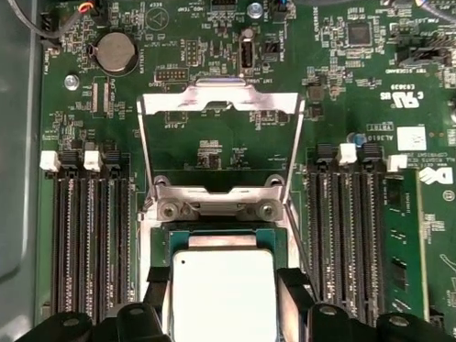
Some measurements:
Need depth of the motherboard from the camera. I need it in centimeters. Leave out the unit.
17.8

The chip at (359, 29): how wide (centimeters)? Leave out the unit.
1.1

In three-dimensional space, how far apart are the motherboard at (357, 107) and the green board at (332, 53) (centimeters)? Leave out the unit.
3.0

